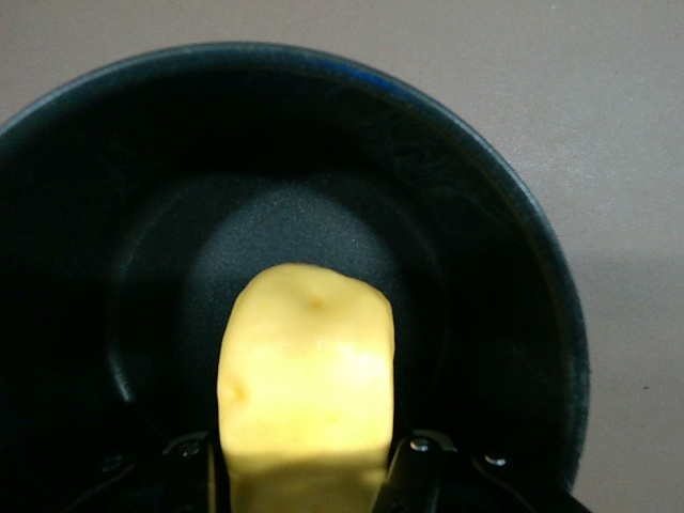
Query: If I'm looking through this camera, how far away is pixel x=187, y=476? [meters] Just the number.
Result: 0.100
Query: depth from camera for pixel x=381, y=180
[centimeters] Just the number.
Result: 17.3
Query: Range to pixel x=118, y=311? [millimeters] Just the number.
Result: 177
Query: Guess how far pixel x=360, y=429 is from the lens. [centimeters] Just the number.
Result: 11.8
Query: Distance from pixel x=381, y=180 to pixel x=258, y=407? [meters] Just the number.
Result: 0.102
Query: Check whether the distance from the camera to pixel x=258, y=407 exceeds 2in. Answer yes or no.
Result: yes
